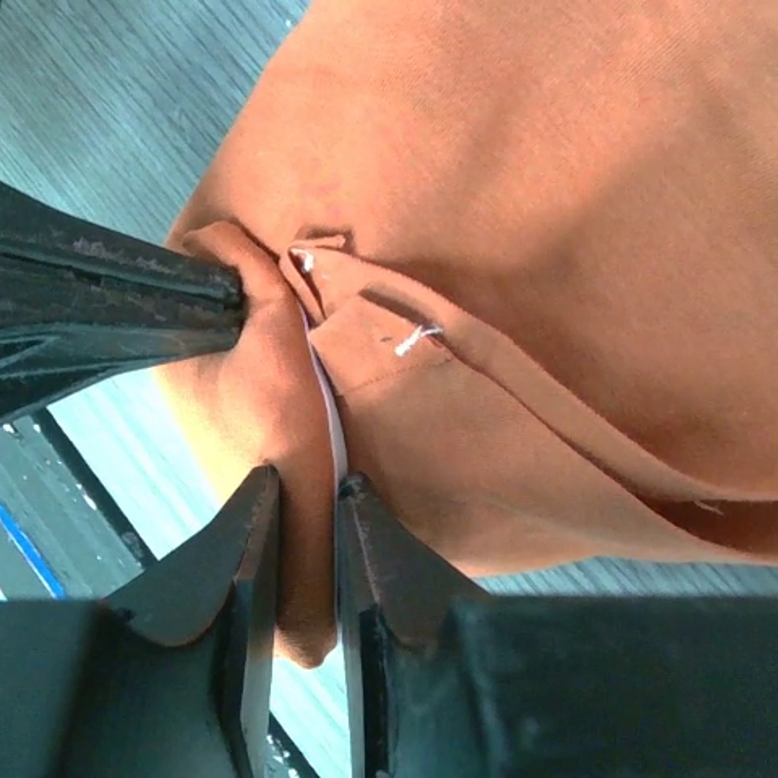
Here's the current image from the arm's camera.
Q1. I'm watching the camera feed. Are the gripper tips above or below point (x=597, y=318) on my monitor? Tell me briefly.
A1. In the photo, the gripper tips are below point (x=597, y=318).

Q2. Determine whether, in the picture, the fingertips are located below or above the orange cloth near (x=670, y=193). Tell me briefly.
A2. The fingertips appear below the orange cloth near (x=670, y=193) in the picture.

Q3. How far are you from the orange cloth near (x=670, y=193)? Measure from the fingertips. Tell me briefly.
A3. That's about 3.4 in.

